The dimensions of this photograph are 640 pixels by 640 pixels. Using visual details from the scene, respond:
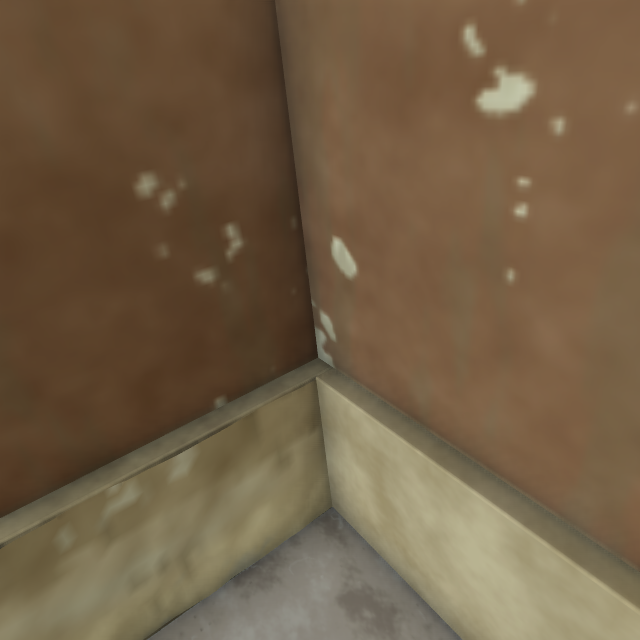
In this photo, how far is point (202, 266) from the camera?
0.960 feet

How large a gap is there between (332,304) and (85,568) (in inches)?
9.28

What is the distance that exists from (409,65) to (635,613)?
0.256 meters

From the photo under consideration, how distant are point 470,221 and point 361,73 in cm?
9.4

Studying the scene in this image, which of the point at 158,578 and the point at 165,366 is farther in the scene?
the point at 158,578

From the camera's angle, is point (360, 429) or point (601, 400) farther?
point (360, 429)

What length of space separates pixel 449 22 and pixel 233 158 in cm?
14.4

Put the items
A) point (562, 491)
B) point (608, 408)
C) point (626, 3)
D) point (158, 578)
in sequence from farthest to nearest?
point (158, 578), point (562, 491), point (608, 408), point (626, 3)

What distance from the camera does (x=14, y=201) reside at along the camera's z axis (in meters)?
0.222

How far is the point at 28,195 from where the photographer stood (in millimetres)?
225

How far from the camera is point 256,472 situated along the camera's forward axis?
0.356 m

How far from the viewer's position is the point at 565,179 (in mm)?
170

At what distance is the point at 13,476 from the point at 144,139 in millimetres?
206

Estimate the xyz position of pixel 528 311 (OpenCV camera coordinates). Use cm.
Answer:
(9.2, -0.4, 20.4)

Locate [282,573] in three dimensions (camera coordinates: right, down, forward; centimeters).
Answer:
(-3.1, 20.9, 38.0)

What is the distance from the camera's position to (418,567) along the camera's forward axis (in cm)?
33.8

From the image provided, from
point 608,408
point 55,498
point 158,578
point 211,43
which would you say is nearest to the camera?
point 608,408

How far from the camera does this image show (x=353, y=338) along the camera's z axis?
329 mm

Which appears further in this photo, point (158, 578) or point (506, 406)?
point (158, 578)

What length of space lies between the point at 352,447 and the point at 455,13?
0.917 feet

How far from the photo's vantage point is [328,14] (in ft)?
0.770

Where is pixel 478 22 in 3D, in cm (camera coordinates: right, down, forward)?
(6.0, -11.3, 17.5)

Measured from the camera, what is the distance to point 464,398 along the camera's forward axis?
0.847 ft
